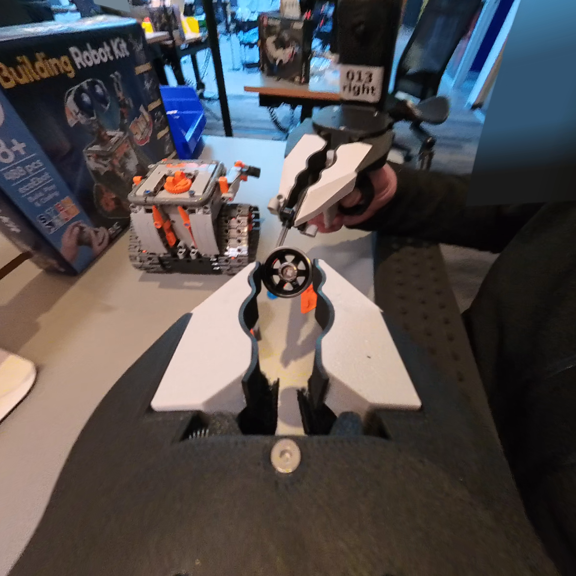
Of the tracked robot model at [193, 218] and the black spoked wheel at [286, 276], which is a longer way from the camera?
the tracked robot model
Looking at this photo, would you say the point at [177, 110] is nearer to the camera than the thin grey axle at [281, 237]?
no
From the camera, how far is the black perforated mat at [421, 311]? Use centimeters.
about 27.9 cm
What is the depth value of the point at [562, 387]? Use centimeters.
about 17.3 cm
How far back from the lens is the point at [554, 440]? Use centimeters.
about 17.1 cm
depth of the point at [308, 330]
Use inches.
about 11.2 in
